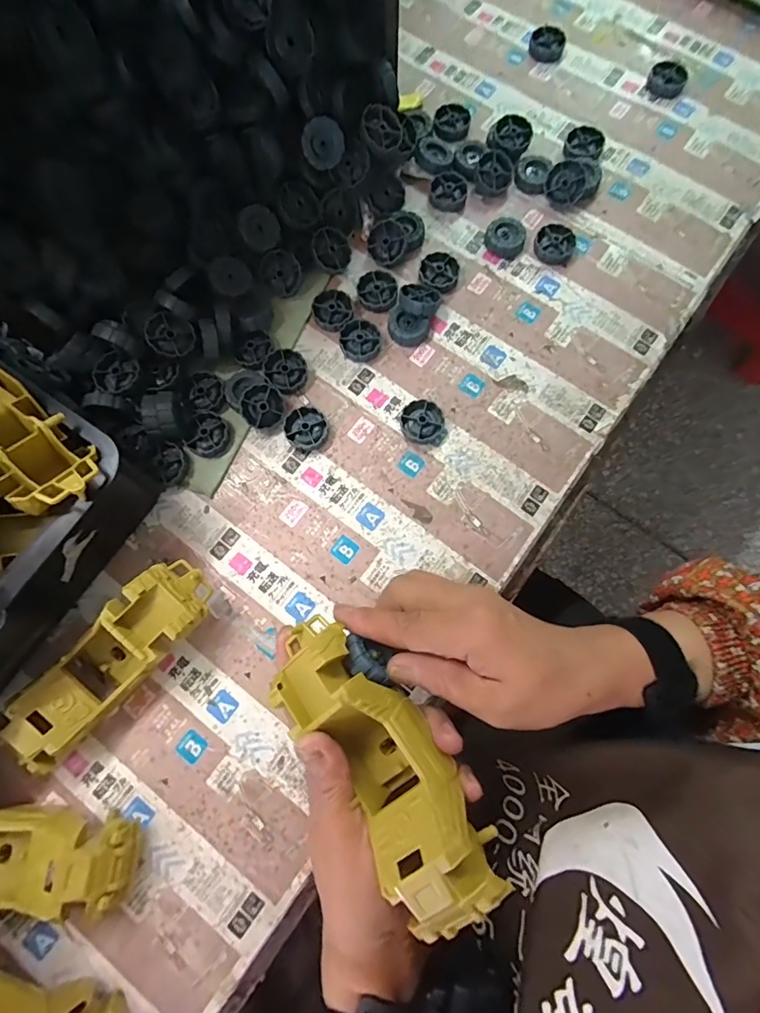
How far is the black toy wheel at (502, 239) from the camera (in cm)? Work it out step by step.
Opposite edges: (504, 217), (504, 260)
True size ≈ 4.2 cm
Size in pixels = 260 − 217 = 43 px
Focal length ≈ 470 px
Depth = focal length × true size / size in pixels = 470 × 4.2 / 43 = 45.9 cm
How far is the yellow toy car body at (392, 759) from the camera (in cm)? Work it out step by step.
Opposite edges: (293, 628), (479, 923)
True size ≈ 20.0 cm
Size in pixels = √((479 − 293)² + (923 − 628)²) = 349 px
Depth = focal length × true size / size in pixels = 470 × 20.0 / 349 = 26.9 cm
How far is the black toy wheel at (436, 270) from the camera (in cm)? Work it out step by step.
Opposite edges: (442, 251), (442, 295)
True size ≈ 4.2 cm
Size in pixels = 295 − 251 = 44 px
Depth = focal length × true size / size in pixels = 470 × 4.2 / 44 = 44.9 cm
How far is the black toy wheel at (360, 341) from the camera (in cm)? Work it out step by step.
Opposite edges: (360, 319), (360, 363)
True size ≈ 4.1 cm
Size in pixels = 363 − 319 = 44 px
Depth = focal length × true size / size in pixels = 470 × 4.1 / 44 = 43.8 cm
